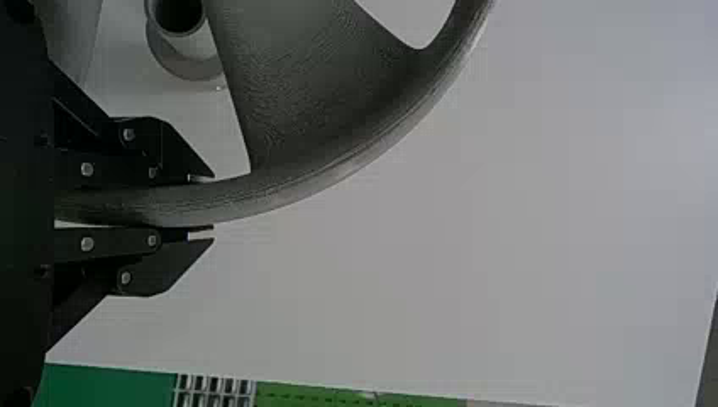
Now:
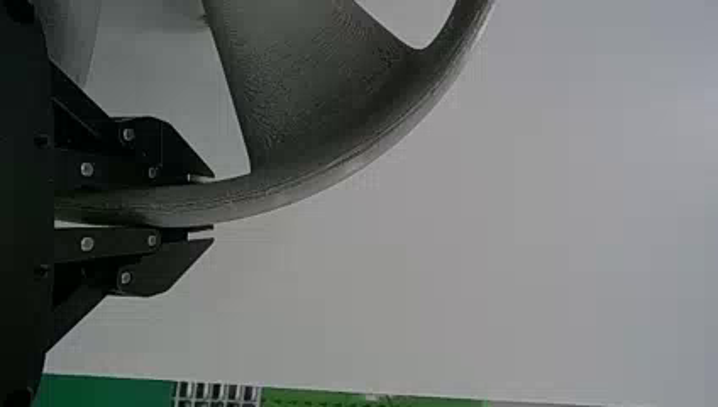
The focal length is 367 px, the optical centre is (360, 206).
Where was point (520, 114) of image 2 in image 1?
[472, 159]
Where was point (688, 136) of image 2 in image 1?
[617, 177]
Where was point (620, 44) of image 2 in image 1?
[560, 100]
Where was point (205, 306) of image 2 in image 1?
[207, 313]
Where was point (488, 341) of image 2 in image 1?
[440, 347]
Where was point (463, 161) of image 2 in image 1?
[422, 198]
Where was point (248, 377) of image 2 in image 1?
[240, 372]
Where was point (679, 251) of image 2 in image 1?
[607, 275]
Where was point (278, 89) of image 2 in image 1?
moved
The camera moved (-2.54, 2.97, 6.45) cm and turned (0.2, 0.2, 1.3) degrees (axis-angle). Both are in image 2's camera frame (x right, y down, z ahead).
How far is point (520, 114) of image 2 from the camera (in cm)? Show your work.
Same point in image 1: (472, 159)
Lens distortion: small
Without the rotation = (472, 159) rotated by (-0.2, -0.2, -1.3) degrees = (469, 158)
Parallax in x = 469 - 520 = -51 px
Pixels from centre = 469 - 360 = 109 px
Depth = (focal length · move right - pixels from centre · move ahead) / parallax = (367 · (-2.54) - 109 · 6.45) / (-51) = (-932.18 - 703.05) / (-51) = -1635.23 / (-51) = 32.1 cm
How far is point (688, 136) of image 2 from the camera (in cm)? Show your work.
Same point in image 1: (617, 177)
Lens distortion: small
Without the rotation = (617, 177) rotated by (-0.2, -0.2, -1.3) degrees = (614, 173)
Parallax in x = 614 - 688 = -74 px
Pixels from centre = 614 - 360 = 254 px
Depth = (focal length · move right - pixels from centre · move ahead) / parallax = (367 · (-2.54) - 254 · 6.45) / (-74) = (-932.18 - 1638.3) / (-74) = -2570.48 / (-74) = 34.7 cm
